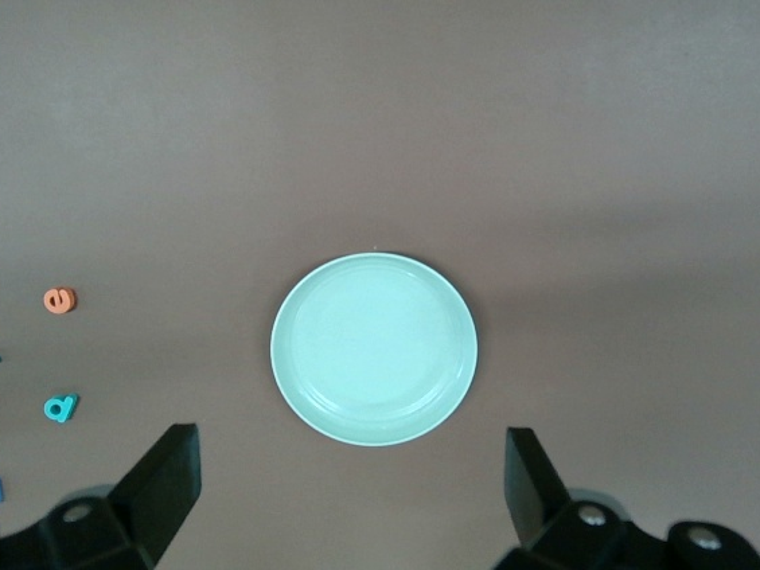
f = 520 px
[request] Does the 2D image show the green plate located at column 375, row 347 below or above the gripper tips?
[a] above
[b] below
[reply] [a]
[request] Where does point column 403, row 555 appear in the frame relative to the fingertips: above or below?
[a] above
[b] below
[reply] [b]
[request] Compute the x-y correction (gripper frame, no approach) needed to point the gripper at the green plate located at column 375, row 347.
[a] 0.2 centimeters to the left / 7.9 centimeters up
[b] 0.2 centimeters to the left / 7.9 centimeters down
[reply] [b]
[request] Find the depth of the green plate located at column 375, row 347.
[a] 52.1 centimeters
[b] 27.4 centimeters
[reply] [a]
